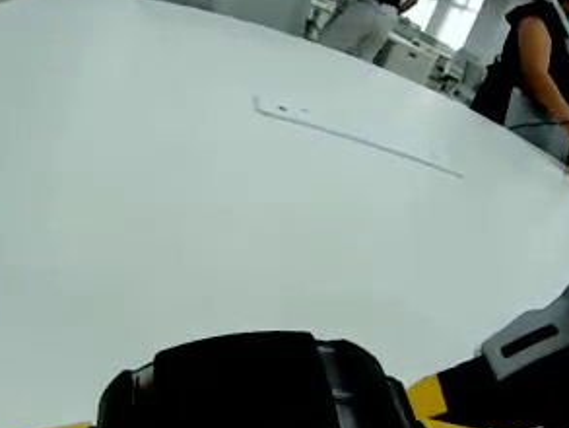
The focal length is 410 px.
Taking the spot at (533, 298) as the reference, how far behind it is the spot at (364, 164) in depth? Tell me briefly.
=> Around 92 mm, I think.
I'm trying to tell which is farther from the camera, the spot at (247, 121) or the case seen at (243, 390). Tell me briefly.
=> I think the spot at (247, 121).
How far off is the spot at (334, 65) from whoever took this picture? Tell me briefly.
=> Estimated at 855 mm.
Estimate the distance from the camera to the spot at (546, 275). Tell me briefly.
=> Somewhere near 402 mm.
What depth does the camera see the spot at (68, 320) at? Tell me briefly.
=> It's about 161 mm away.
